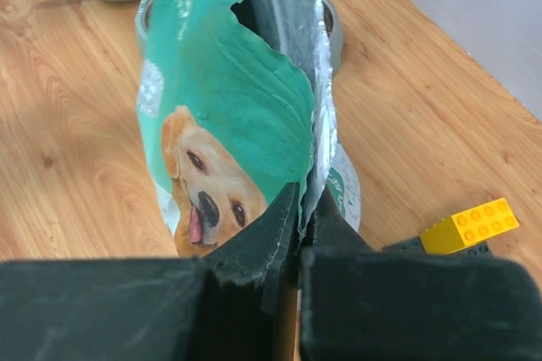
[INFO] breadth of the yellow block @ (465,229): 3 centimeters
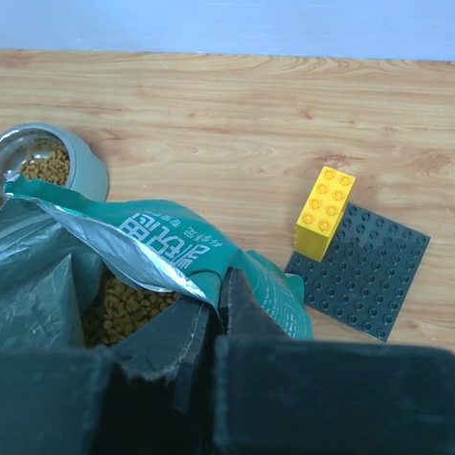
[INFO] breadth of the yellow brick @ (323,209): 3 centimeters
